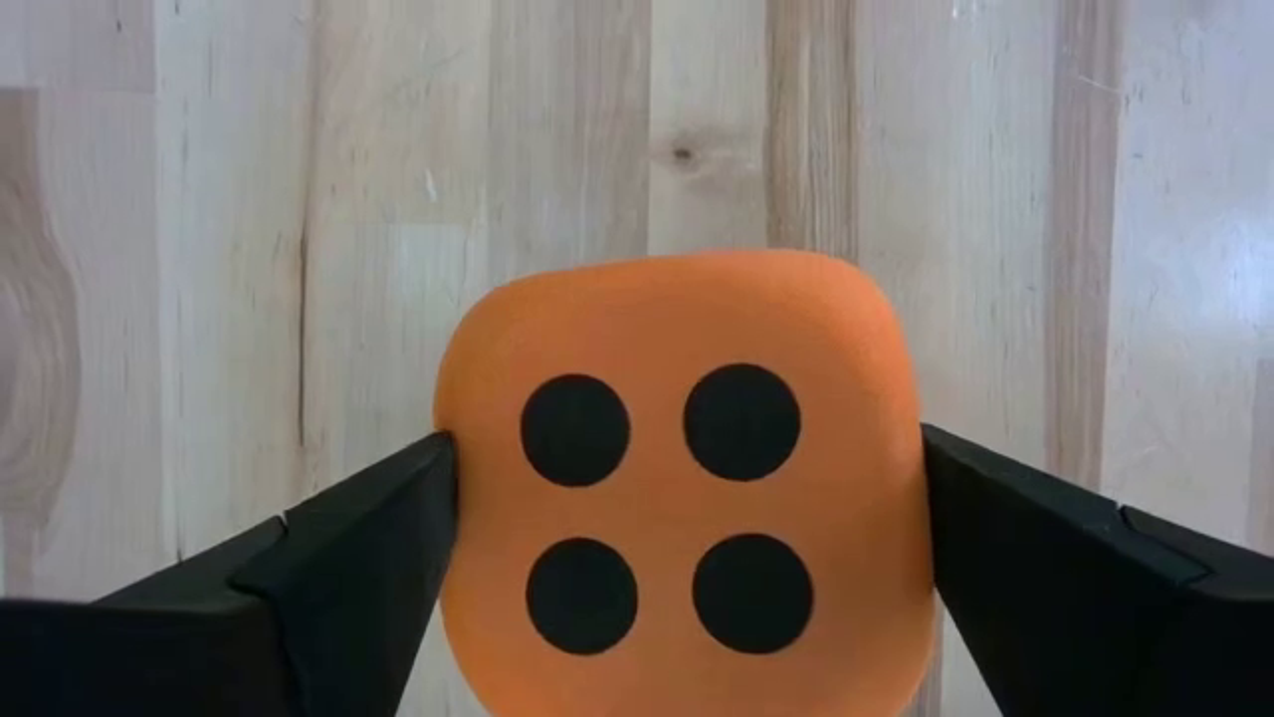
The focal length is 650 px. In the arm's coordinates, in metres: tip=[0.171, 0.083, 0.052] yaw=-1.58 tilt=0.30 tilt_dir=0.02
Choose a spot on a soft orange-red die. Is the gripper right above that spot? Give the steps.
Soft orange-red die: at (685, 528)
Where the gripper would land: (696, 465)
Offset right in the image ≈ -0.003 m
Offset up in the image ≈ -0.006 m
Image right, in the arm's axes = (cos(yaw), sin(yaw)) = (cos(-1.58), sin(-1.58)) = (-0.009, -1.000)
Image up, in the arm's axes = (-sin(yaw), cos(yaw)) = (1.000, -0.009)
Move = offset right * image right + offset up * image up = -0.003 * (-0.009, -1.000) + (-0.006) * (1.000, -0.009) = (-0.006, 0.003) m
Goal = tip + move = (0.171, 0.083) + (-0.006, 0.003) = (0.165, 0.086) m
Distance to move = sqrt((-0.006)^2 + 0.003^2) = 0.007 m
Lined up (within 0.02 m)? 0.007 < 0.02, so yes
